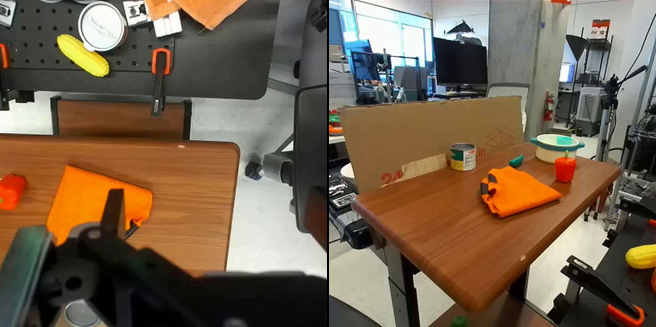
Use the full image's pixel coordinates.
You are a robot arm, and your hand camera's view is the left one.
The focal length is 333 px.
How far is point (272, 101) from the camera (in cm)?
123.3
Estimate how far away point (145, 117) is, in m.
1.026
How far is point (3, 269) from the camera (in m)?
0.097
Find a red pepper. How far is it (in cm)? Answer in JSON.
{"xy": [7, 191], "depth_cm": 53.4}
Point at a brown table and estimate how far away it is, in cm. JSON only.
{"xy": [195, 204], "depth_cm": 58.1}
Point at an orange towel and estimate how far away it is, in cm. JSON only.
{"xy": [91, 193], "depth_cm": 57.6}
